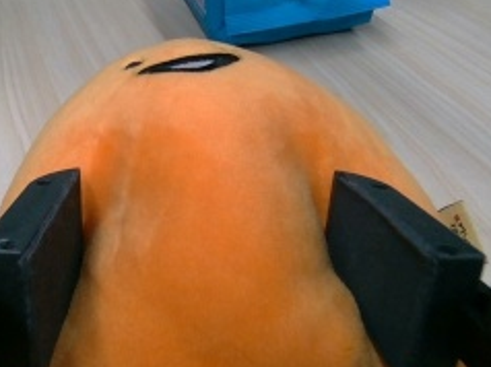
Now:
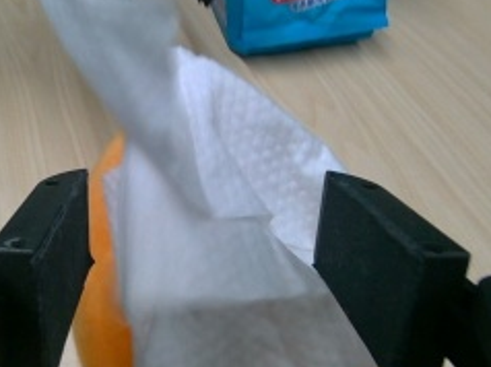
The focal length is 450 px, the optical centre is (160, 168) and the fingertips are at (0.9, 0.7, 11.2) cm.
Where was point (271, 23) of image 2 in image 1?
[257, 5]
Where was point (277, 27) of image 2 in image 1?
[264, 10]
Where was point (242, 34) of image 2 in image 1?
[224, 18]
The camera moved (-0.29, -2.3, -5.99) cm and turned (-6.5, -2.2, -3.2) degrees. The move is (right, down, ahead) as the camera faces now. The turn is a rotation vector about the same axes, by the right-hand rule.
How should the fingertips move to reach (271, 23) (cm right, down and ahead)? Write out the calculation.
In image 1: (257, 5)
Lens distortion: small
Without the rotation = (257, 5) rotated by (6.5, 2.2, 3.2) degrees = (292, -51)
Shift in y = -51 - 23 = -74 px
Pixels from centre = -51 - 168 = -219 px
Depth = (focal length * move down - pixels from centre * move ahead) / shift = (450 * (-2.3) - (-219) * (-5.99)) / (-74) = (-1035 - 1311.81) / (-74) = -2346.81 / (-74) = 31.7 cm
Right of the camera = (x - centre x) * depth / focal length = (271 - 160) * 31.7 / 450 = 7.8 cm
Down from the camera = (y - centre y) * depth / focal length = (23 - 168) * 31.7 / 450 = -10.2 cm
Offset = (right, down, depth) - fingertips = (7.8, -10.2, 31.7) - (0.9, 0.7, 11.2) = (6.9, -10.9, 20.5) cm
Between the fingers? no
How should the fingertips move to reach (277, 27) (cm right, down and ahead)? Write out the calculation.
In image 1: (264, 10)
Lens distortion: small
Without the rotation = (264, 10) rotated by (6.5, 2.2, 3.2) degrees = (299, -45)
Shift in y = -45 - 27 = -72 px
Pixels from centre = -45 - 168 = -213 px
Depth = (focal length * move down - pixels from centre * move ahead) / shift = (450 * (-2.3) - (-213) * (-5.99)) / (-72) = (-1035 - 1275.87) / (-72) = -2310.87 / (-72) = 32.1 cm
Right of the camera = (x - centre x) * depth / focal length = (277 - 160) * 32.1 / 450 = 8.3 cm
Down from the camera = (y - centre y) * depth / focal length = (27 - 168) * 32.1 / 450 = -10.1 cm
Offset = (right, down, depth) - fingertips = (8.3, -10.1, 32.1) - (0.9, 0.7, 11.2) = (7.4, -10.8, 20.9) cm
Between the fingers? no
